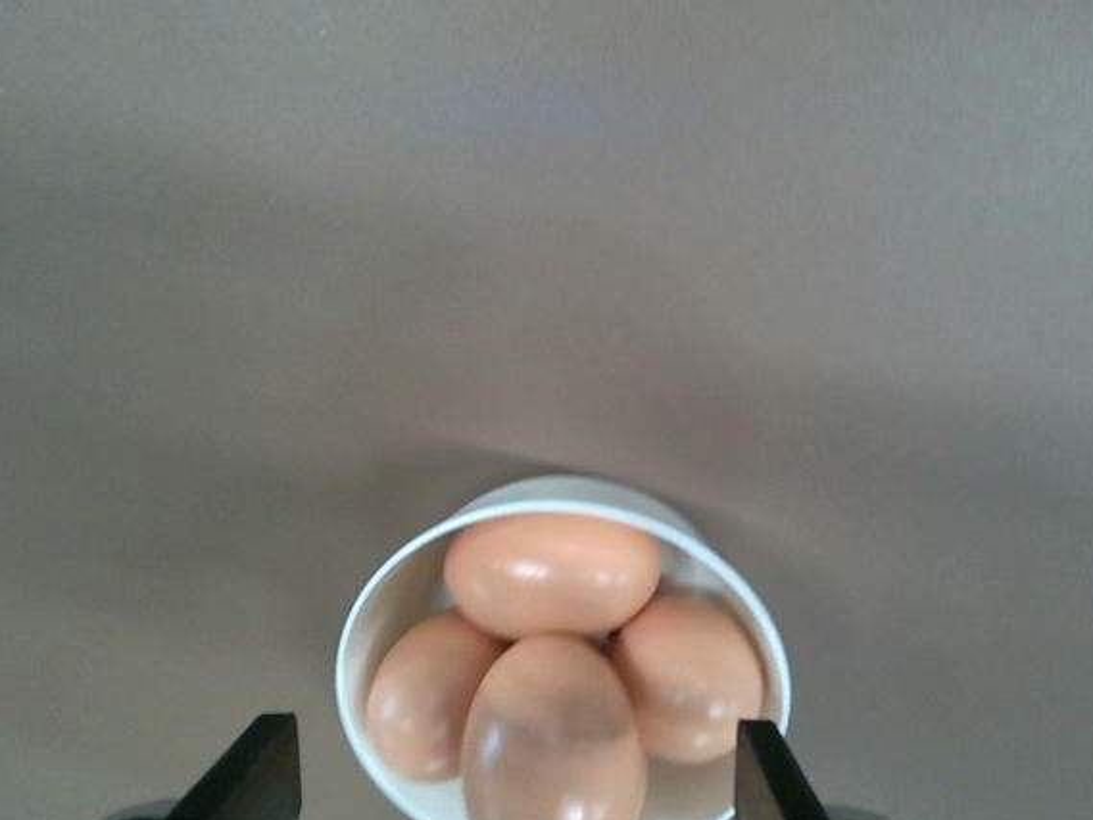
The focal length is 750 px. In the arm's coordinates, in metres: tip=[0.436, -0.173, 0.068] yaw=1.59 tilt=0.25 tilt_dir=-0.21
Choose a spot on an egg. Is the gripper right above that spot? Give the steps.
Egg: at (554, 759)
Where the gripper would land: (532, 683)
Offset right in the image ≈ 0.006 m
Offset up in the image ≈ -0.013 m
Image right, in the arm's axes = (cos(yaw), sin(yaw)) = (cos(1.59), sin(1.59)) = (-0.019, 1.000)
Image up, in the arm's axes = (-sin(yaw), cos(yaw)) = (-1.000, -0.019)
Move = offset right · image right + offset up · image up = 0.006 · (-0.019, 1.000) + (-0.013) · (-1.000, -0.019) = (0.013, 0.006) m
Target = tip + move = (0.436, -0.173) + (0.013, 0.006) = (0.449, -0.167) m
Length of the move = √(0.013² + 0.006²) = 0.014 m
Lined up (within 0.02 m)? 0.014 < 0.02, so yes
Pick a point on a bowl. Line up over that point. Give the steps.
Bowl: at (690, 797)
Where the gripper would land: (532, 683)
Offset right in the image ≈ 0.041 m
Offset up in the image ≈ -0.049 m
Image right, in the arm's axes = (cos(yaw), sin(yaw)) = (cos(1.59), sin(1.59)) = (-0.019, 1.000)
Image up, in the arm's axes = (-sin(yaw), cos(yaw)) = (-1.000, -0.019)
Move = offset right · image right + offset up · image up = 0.041 · (-0.019, 1.000) + (-0.049) · (-1.000, -0.019) = (0.048, 0.042) m
Target = tip + move = (0.436, -0.173) + (0.048, 0.042) = (0.484, -0.131) m
Length of the move = √(0.048² + 0.042²) = 0.064 m
Lined up already (within 0.02 m)? 0.064 ≥ 0.02, so no
